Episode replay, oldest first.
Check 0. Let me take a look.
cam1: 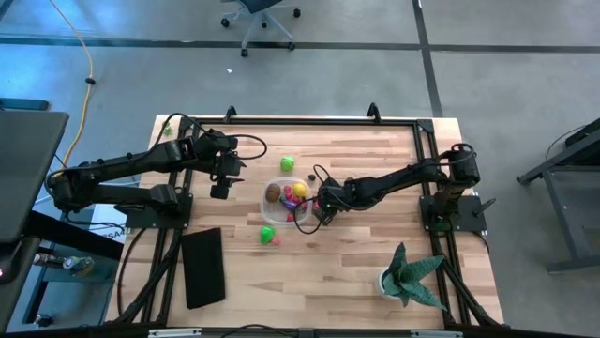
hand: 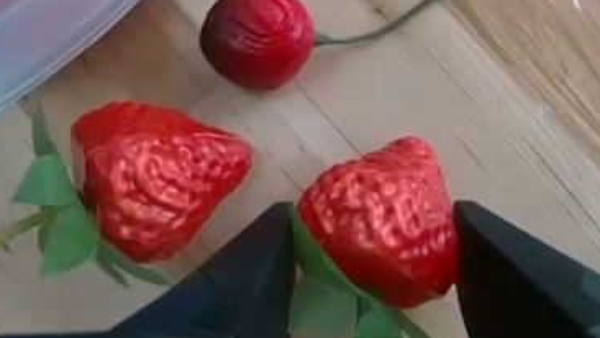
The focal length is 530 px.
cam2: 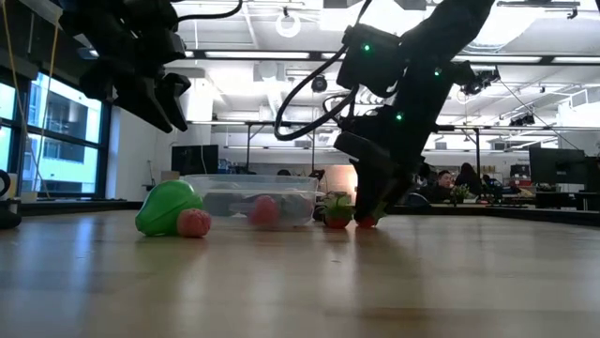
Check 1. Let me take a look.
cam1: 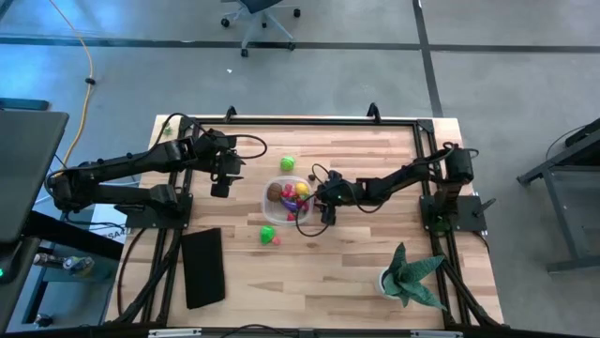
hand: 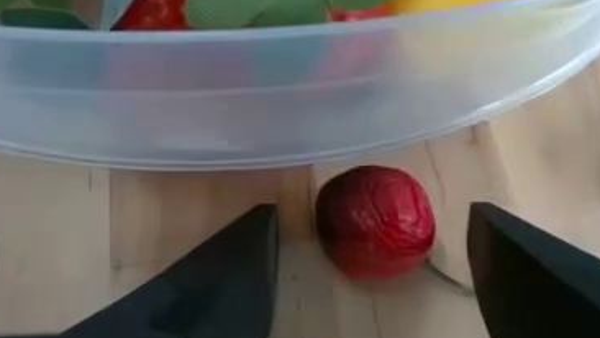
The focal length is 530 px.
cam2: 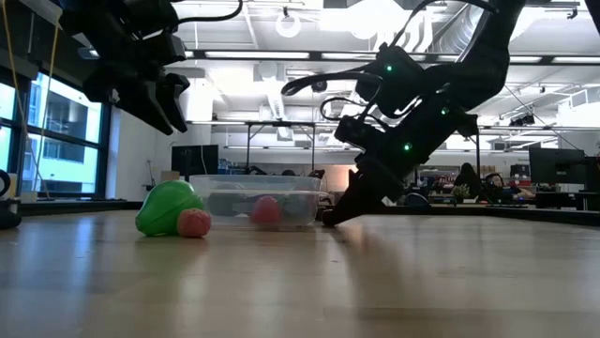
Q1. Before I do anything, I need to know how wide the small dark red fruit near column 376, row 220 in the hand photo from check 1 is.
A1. 0.9 inches

